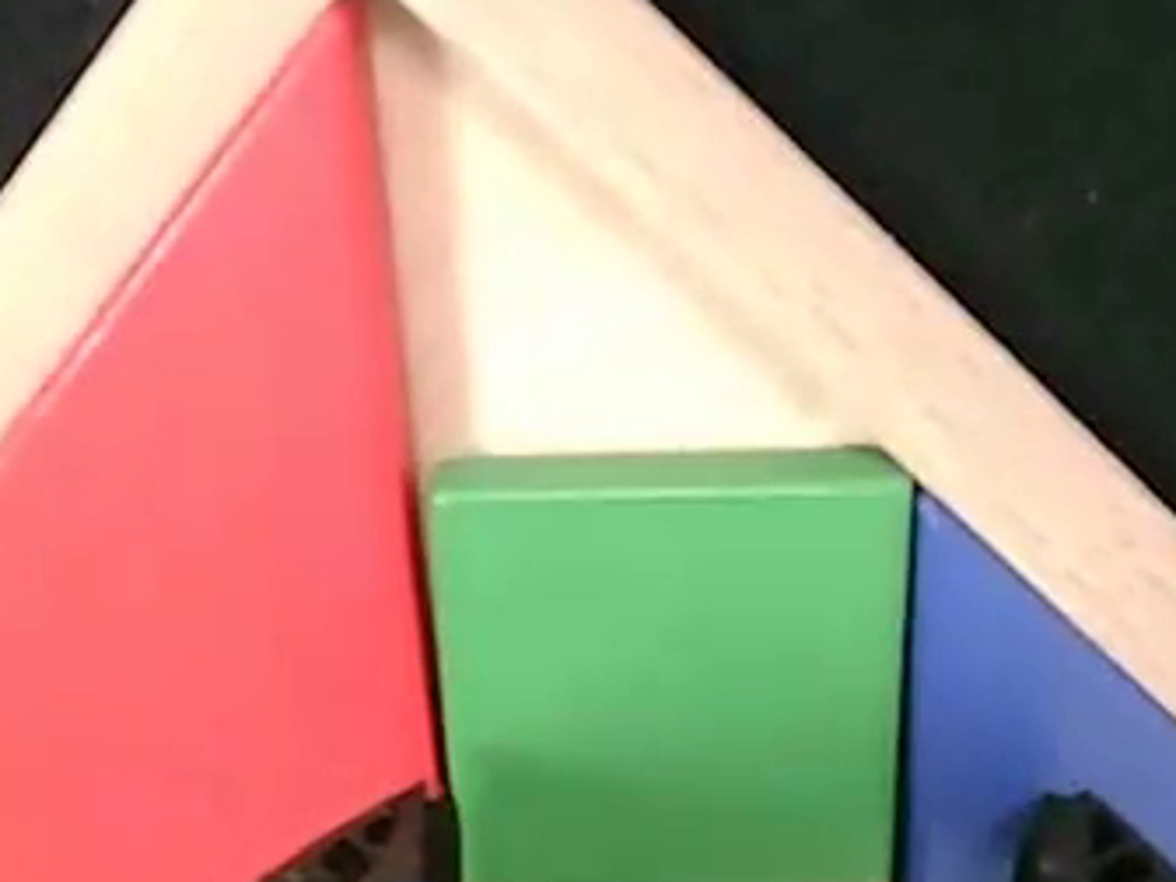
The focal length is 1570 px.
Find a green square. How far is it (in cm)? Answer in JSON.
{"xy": [663, 628], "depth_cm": 11.9}
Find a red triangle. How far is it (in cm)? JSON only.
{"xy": [141, 670], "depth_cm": 12.6}
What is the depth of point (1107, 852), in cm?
11.6
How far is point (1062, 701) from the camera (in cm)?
12.4
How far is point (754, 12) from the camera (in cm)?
10.8
